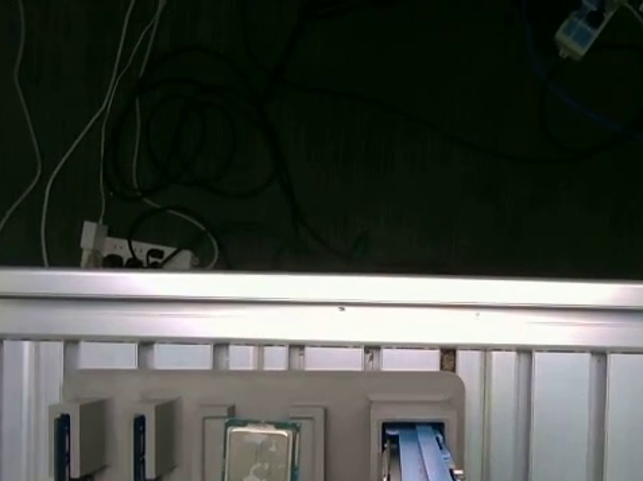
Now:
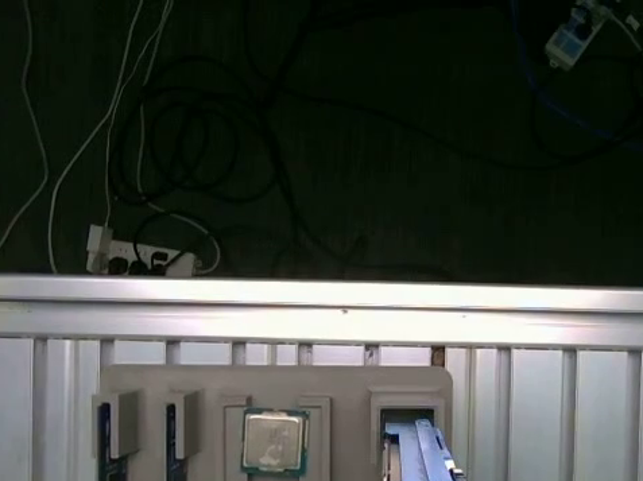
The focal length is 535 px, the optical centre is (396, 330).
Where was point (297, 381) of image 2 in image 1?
[287, 389]
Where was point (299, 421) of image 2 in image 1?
[289, 434]
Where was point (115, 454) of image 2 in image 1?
[75, 473]
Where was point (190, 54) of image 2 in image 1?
[187, 45]
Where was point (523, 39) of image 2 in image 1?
[532, 28]
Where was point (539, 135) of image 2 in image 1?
[549, 127]
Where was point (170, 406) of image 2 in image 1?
[139, 418]
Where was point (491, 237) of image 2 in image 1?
[498, 234]
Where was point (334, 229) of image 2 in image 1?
[336, 226]
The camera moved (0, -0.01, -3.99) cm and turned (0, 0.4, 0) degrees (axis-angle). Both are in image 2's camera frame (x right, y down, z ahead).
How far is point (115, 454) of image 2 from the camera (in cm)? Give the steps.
In image 1: (75, 473)
Lens distortion: small
Corrected for the turn = (75, 473) rotated by (0, -0.4, 0) degrees = (70, 474)
Shift in x = 70 - 115 = -45 px
Pixels from centre = 70 - 396 = -326 px
Depth = (focal length * move right - pixels from centre * move ahead) / shift = (535 * 0 - (-326) * (-3.99)) / (-45) = (0 - 1300.74) / (-45) = -1300.74 / (-45) = 28.9 cm
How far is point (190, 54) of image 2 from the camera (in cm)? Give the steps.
In image 1: (187, 45)
Lens distortion: small
Corrected for the turn = (187, 45) rotated by (0, -0.4, 0) degrees = (183, 44)
Shift in y = 44 - 54 = -10 px
Pixels from centre = 44 - 330 = -286 px
Depth = (focal length * move down - pixels from centre * move ahead) / shift = (535 * (-0.01) - (-286) * (-3.99)) / (-10) = (-5.35 - 1141.14) / (-10) = -1146.49 / (-10) = 114.6 cm
